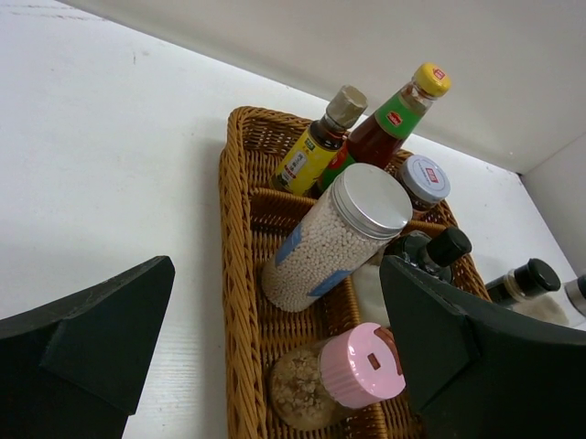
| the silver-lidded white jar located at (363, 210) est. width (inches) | 2.2 |
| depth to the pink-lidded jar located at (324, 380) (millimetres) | 230 |
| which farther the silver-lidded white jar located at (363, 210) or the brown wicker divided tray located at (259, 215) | brown wicker divided tray |
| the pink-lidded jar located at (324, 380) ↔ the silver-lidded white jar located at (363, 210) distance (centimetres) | 11.2 |
